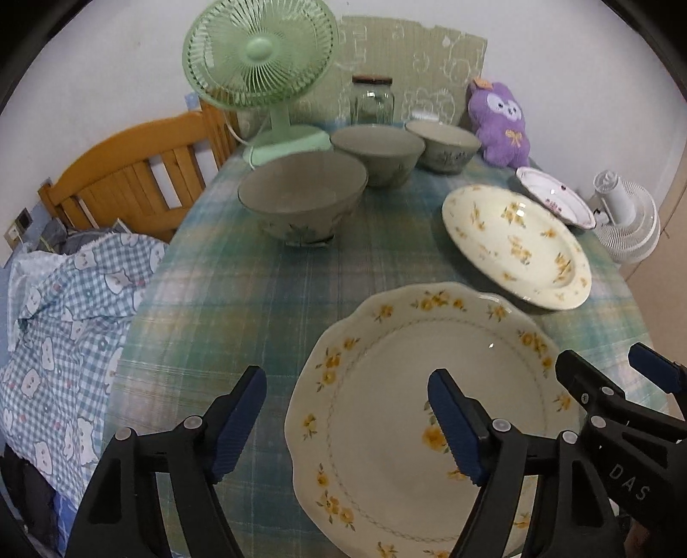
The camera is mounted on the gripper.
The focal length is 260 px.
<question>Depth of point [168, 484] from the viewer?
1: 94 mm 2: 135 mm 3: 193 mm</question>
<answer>2: 135 mm</answer>
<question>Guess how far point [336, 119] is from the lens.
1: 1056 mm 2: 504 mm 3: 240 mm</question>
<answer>2: 504 mm</answer>
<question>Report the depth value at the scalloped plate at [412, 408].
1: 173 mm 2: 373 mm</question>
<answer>1: 173 mm</answer>
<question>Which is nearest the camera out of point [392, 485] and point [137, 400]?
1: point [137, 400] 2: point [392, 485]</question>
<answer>2: point [392, 485]</answer>
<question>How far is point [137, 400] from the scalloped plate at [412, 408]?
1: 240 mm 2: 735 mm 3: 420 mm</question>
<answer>1: 240 mm</answer>
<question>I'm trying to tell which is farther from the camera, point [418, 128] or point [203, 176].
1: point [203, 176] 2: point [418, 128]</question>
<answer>1: point [203, 176]</answer>
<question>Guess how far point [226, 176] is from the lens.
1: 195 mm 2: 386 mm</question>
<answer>2: 386 mm</answer>
